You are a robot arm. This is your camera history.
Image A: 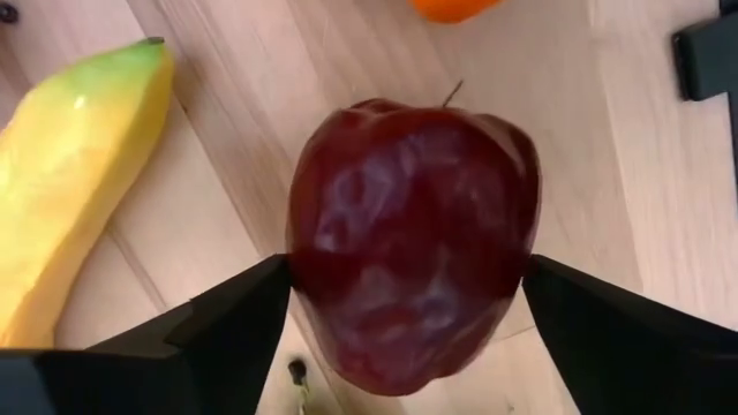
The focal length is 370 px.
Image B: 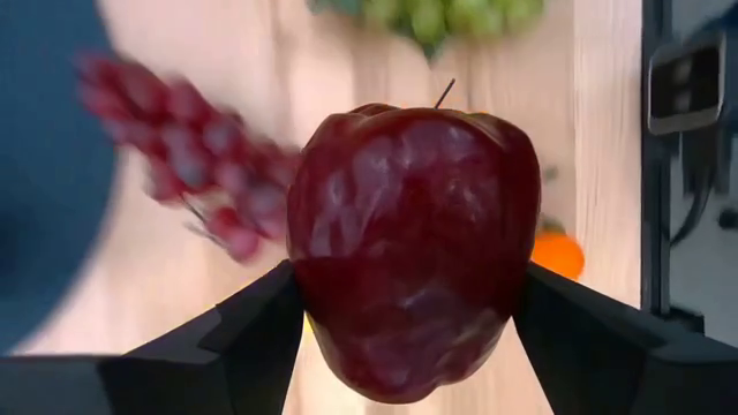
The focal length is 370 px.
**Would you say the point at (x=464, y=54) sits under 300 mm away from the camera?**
yes

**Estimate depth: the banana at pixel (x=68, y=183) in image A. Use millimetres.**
101 mm from the camera.

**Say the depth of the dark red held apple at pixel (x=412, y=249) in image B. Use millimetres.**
Its depth is about 77 mm.

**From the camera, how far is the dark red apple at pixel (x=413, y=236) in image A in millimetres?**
Roughly 82 mm from the viewpoint.

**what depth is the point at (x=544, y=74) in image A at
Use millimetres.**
It's 130 mm away.

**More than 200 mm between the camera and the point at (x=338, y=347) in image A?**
no

